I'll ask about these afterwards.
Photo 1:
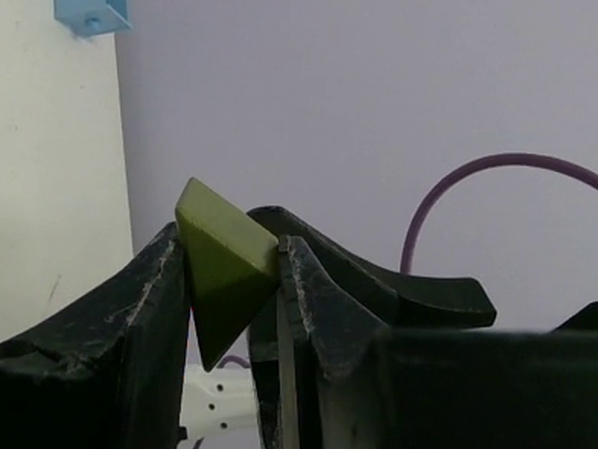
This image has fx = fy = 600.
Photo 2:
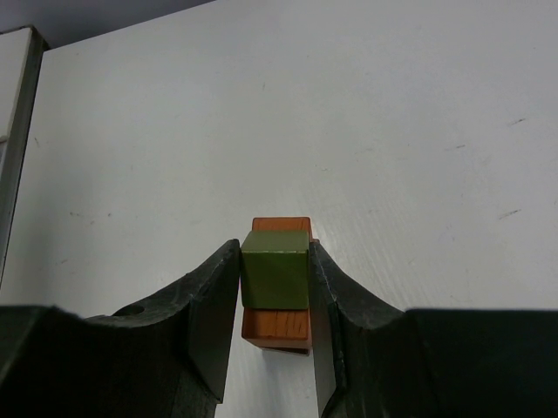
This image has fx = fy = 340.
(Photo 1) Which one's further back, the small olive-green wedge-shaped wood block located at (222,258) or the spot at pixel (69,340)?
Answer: The small olive-green wedge-shaped wood block located at (222,258)
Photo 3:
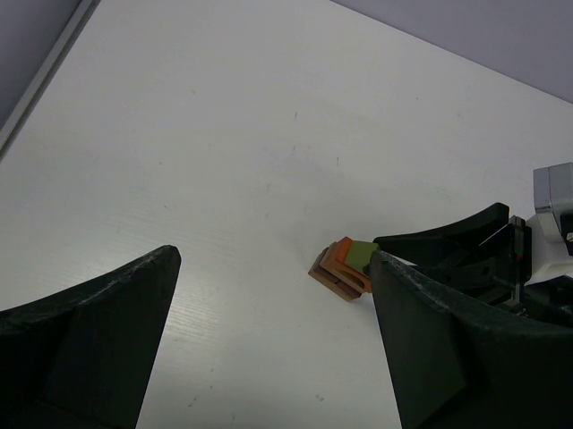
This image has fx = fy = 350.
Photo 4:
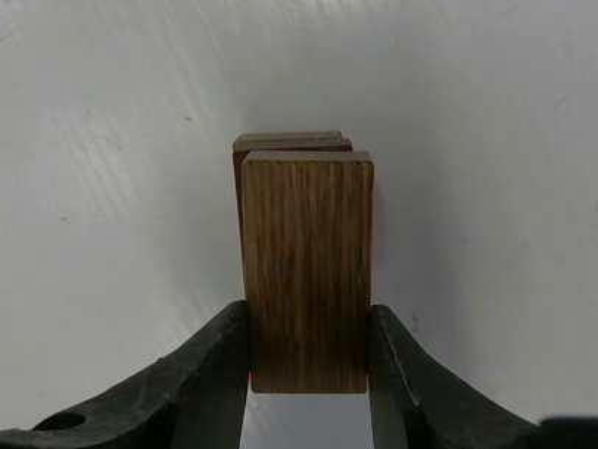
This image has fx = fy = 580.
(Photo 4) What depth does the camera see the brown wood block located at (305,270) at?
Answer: 13.3 centimetres
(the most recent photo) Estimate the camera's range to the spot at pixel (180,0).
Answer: 16.0 centimetres
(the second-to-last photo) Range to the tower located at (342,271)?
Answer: 37.8 centimetres
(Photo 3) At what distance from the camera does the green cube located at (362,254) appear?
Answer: 35.5 centimetres
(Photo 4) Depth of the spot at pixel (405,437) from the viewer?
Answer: 7.0 centimetres
